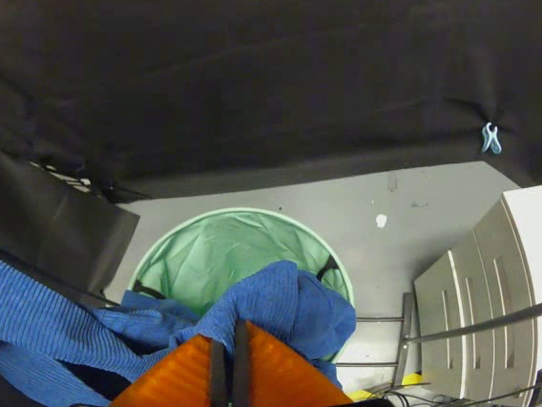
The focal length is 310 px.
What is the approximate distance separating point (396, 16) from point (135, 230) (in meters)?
1.21

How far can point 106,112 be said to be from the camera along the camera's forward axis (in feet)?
2.38

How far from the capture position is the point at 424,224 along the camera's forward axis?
95.5 cm

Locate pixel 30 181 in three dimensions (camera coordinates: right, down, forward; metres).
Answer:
(-0.748, -0.080, 0.749)

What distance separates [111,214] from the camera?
3.415 feet

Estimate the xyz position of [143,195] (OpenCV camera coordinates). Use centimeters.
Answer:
(-51.4, -3.7, 117.2)

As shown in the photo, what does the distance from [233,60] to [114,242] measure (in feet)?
2.83

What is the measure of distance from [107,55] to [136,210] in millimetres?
775

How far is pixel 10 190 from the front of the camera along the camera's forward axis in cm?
68.9

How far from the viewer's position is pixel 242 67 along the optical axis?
2.272 feet

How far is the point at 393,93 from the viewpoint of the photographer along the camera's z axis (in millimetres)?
847

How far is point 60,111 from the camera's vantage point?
2.207 ft

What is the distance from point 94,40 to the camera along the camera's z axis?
51.3 centimetres

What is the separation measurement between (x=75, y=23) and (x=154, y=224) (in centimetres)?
87.0

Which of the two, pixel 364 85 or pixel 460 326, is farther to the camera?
pixel 364 85

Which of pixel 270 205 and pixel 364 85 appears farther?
pixel 270 205

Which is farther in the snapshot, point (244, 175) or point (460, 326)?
point (244, 175)

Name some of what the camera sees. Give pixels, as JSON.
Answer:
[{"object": "white cabinet", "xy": [527, 269]}]
